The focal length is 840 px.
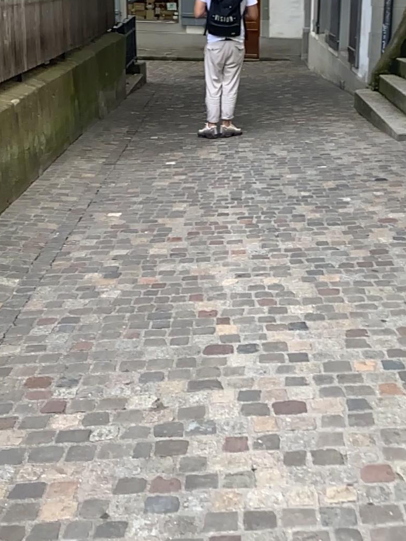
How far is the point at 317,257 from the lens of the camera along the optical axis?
4430 millimetres

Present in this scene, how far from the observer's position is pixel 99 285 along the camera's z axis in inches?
166

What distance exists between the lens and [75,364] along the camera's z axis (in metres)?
3.34

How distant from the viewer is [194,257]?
458 centimetres

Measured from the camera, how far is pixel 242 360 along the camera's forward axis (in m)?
3.28

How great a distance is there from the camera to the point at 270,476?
250 centimetres

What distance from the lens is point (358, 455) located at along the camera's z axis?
2566 millimetres

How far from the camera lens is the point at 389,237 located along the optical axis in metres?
4.65

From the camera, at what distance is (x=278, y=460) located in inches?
101
